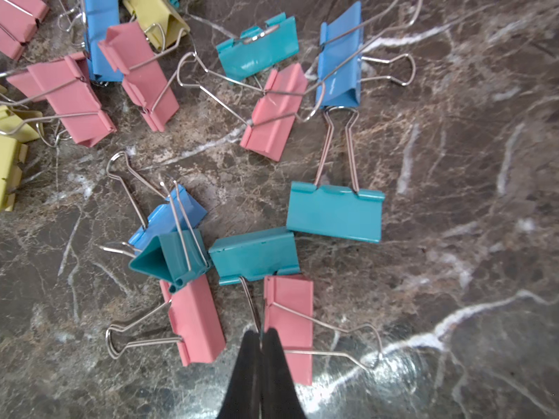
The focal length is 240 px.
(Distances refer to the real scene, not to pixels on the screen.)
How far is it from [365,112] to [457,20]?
0.255ft

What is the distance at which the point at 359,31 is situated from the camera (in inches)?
5.77

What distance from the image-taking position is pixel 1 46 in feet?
0.546

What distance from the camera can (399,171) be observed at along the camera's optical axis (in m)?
0.153

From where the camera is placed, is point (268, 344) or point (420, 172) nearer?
point (268, 344)

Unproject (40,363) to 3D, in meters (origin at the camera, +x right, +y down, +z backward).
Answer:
(-0.173, 0.103, -0.151)

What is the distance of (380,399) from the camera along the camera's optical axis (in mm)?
141

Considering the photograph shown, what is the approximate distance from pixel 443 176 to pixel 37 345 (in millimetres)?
295

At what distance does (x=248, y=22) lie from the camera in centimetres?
16.9

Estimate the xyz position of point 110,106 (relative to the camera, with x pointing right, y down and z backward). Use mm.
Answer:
(-130, -74, -168)

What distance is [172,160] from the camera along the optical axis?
6.33 inches

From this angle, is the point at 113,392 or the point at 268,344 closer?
the point at 268,344

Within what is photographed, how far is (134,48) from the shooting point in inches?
4.88

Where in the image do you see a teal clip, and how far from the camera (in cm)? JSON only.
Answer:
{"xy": [254, 255], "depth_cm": 13.7}

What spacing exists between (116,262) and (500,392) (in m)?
0.242

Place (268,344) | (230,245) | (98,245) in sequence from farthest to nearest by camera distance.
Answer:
(98,245), (230,245), (268,344)

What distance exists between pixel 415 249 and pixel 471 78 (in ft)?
0.341

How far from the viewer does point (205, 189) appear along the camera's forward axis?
0.158 metres
